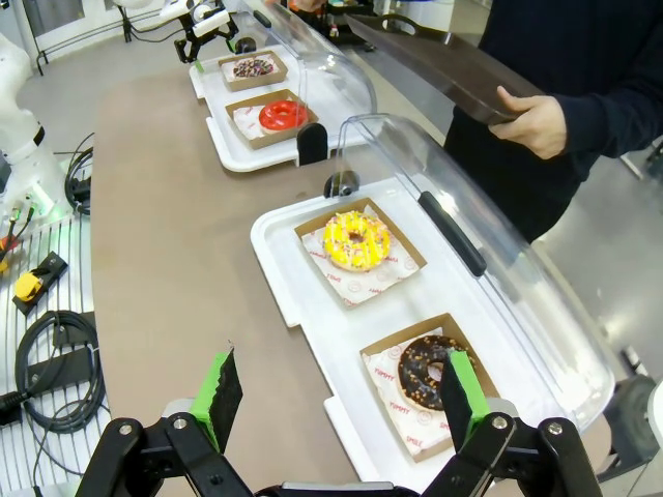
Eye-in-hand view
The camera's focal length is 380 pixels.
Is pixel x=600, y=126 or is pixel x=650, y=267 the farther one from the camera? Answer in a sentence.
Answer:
Seen from the camera, of pixel x=600, y=126 and pixel x=650, y=267 the further one is pixel x=650, y=267.
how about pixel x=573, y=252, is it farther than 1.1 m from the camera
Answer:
Yes.
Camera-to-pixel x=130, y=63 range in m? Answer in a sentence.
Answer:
The camera is separated from pixel x=130, y=63 by 2.63 m.
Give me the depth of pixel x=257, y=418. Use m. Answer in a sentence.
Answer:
From the lens, pixel x=257, y=418 is about 0.40 m away.
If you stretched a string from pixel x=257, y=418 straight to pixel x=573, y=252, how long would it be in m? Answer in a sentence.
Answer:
Pixel x=257, y=418 and pixel x=573, y=252 sit about 1.95 m from each other.
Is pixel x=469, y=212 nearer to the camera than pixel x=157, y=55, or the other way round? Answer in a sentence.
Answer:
For pixel x=157, y=55 versus pixel x=469, y=212, closer to the camera is pixel x=469, y=212.
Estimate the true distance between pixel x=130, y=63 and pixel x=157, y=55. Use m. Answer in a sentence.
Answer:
A string stretched from pixel x=130, y=63 to pixel x=157, y=55 would measure 0.26 m.
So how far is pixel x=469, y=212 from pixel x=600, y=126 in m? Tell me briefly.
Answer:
Straight-line distance, pixel x=469, y=212 to pixel x=600, y=126: 0.23 m.
